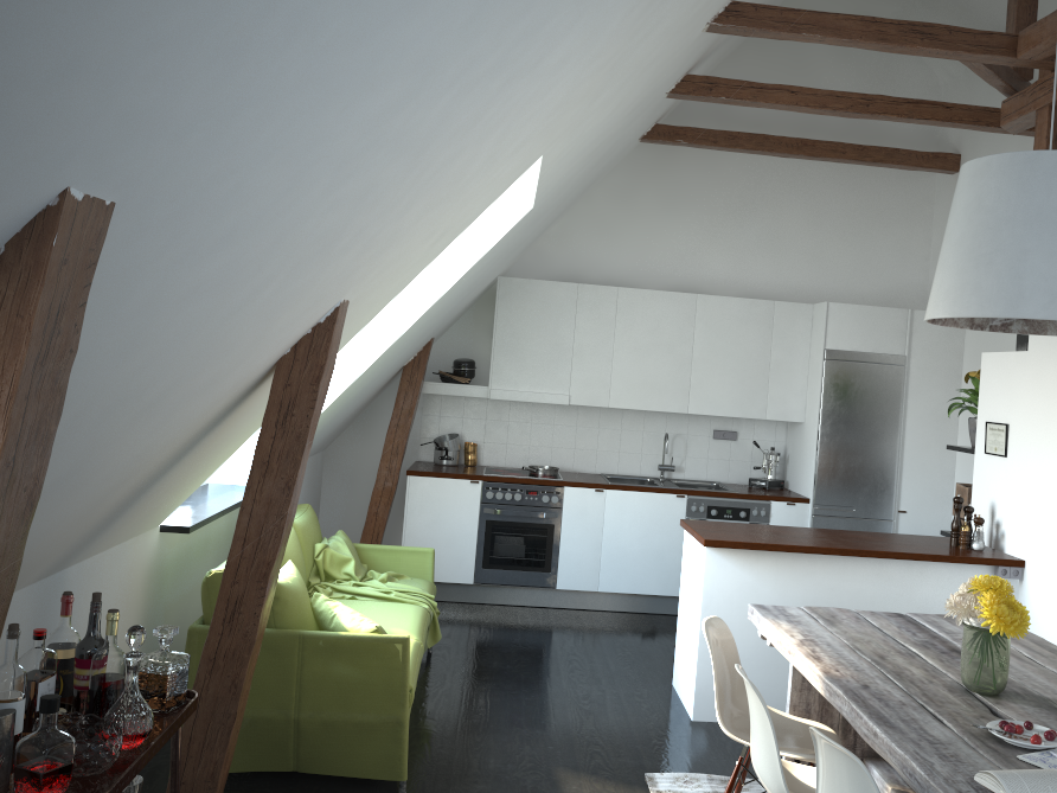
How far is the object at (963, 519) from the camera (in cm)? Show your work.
Edge pixels: (959, 495), (955, 546)
Actual span ≈ 28.4 cm
Apparent span = sqrt((959 - 955)^2 + (546 - 495)^2) = 51 px
Focal length ≈ 1050 px
Distance = focal length * actual span / apparent span = 1050 * 28.4 / 51 = 584.7 cm
